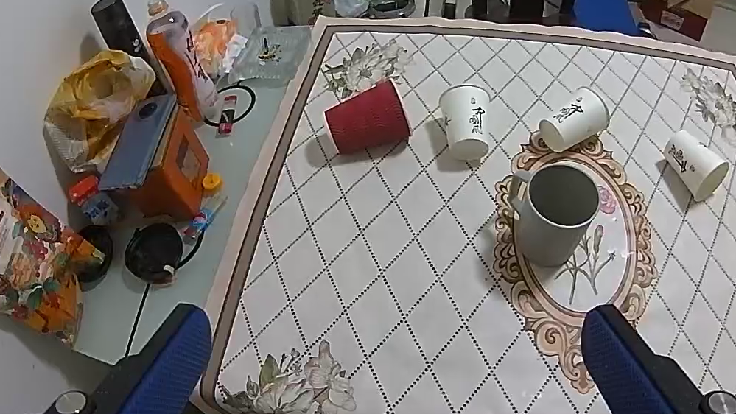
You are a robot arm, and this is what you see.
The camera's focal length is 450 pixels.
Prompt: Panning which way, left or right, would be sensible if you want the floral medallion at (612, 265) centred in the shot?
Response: right

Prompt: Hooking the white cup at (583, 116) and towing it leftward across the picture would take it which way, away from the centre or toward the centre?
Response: toward the centre

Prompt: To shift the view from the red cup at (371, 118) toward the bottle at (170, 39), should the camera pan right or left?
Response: left

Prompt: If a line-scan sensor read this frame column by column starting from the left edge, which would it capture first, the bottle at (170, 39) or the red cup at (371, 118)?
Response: the bottle

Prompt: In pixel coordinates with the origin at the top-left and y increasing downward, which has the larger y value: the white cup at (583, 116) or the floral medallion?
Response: the floral medallion

